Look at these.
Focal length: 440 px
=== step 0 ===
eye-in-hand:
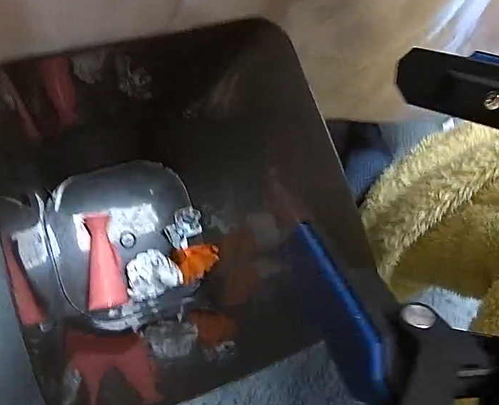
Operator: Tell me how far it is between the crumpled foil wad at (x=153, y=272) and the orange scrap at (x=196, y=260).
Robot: about 41 mm
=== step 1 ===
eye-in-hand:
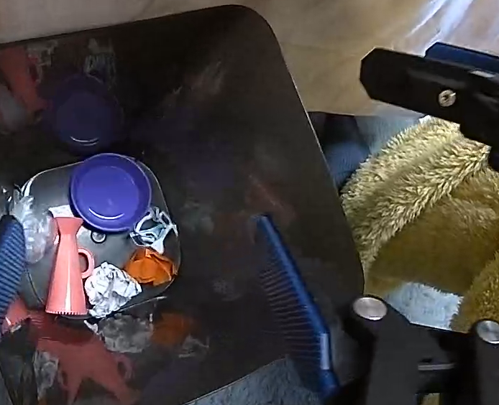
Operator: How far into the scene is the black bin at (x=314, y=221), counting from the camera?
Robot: about 265 mm
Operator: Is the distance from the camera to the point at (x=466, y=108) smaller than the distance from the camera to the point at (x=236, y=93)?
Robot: yep
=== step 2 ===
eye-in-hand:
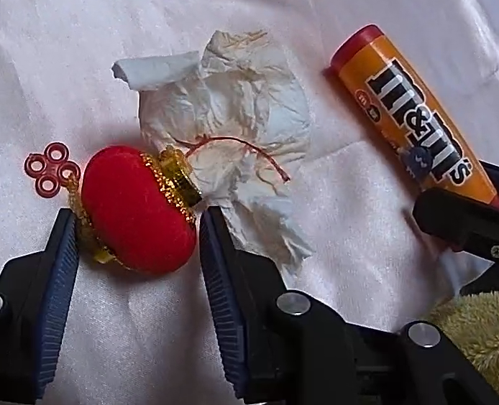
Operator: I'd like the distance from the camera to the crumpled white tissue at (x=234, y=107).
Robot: about 128 mm
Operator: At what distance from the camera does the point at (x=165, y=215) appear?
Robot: about 104 mm
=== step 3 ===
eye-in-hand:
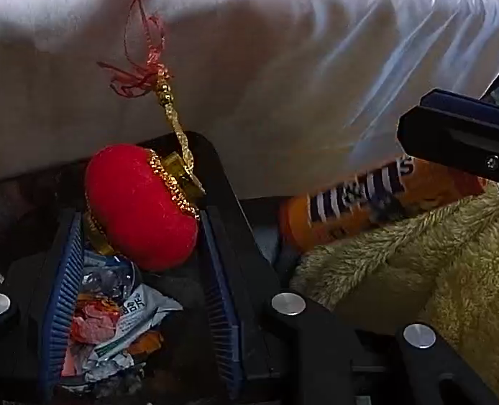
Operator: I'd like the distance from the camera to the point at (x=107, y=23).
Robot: about 150 mm
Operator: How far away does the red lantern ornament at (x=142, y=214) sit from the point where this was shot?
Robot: about 102 mm
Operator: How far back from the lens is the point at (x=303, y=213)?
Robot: about 206 mm
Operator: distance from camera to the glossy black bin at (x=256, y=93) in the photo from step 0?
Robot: about 303 mm
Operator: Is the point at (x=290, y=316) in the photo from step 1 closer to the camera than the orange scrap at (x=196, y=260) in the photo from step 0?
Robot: yep
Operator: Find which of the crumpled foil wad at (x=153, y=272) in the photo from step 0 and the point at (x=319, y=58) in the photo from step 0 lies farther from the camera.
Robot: the crumpled foil wad at (x=153, y=272) in the photo from step 0
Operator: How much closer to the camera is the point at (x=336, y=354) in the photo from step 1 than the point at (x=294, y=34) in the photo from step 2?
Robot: 104 mm
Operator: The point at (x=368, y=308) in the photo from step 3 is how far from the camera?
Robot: about 400 mm
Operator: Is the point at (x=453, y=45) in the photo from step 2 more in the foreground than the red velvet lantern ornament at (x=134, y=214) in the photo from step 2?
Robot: nope
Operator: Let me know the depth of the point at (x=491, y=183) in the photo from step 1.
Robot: about 285 mm
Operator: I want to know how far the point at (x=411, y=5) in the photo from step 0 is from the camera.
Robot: about 246 mm
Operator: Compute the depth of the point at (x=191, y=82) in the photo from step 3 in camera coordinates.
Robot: about 221 mm
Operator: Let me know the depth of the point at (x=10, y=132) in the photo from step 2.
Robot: about 122 mm
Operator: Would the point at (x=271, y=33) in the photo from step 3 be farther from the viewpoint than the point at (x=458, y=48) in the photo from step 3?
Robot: nope
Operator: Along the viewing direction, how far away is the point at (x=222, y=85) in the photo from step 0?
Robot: about 329 mm
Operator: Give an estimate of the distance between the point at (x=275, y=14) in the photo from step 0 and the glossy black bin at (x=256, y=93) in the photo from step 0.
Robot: about 67 mm
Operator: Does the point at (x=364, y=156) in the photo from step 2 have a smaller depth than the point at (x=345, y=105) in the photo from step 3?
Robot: yep
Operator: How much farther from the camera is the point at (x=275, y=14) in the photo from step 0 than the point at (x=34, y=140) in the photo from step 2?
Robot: 122 mm
